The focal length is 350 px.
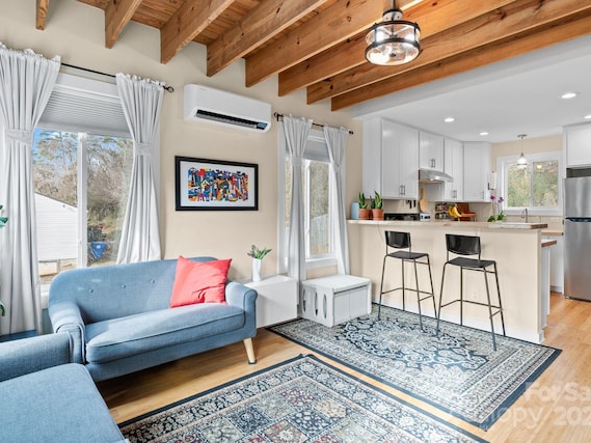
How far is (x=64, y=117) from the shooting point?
2.66m

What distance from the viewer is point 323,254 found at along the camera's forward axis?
14.7 feet

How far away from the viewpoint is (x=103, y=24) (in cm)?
280

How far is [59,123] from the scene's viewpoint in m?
2.65

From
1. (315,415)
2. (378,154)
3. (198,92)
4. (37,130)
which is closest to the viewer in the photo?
(315,415)

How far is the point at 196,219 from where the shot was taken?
10.8ft

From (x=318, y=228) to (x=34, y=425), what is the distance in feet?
11.3

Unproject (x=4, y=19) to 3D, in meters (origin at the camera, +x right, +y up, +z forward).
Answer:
(-1.98, 1.38, 2.43)

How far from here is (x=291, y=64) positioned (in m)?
3.07

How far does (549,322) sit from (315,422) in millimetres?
3137

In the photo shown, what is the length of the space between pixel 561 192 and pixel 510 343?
11.4 ft

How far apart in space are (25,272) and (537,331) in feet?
13.7

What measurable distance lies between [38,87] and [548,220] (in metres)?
6.79

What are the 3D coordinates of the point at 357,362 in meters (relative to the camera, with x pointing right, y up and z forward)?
(0.50, -1.14, 2.83)

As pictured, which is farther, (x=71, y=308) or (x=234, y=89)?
(x=234, y=89)

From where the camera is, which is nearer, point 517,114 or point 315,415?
point 315,415

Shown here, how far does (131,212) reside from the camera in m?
2.87

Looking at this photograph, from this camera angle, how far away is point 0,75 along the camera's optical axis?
2.36 metres

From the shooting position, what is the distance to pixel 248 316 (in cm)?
275

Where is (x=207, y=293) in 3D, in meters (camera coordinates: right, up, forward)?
(-0.71, -0.57, 2.83)

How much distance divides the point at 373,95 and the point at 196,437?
358 cm

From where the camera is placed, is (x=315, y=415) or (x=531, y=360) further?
(x=531, y=360)

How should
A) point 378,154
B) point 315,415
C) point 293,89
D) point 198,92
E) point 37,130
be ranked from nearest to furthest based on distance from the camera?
point 315,415 < point 37,130 < point 198,92 < point 293,89 < point 378,154
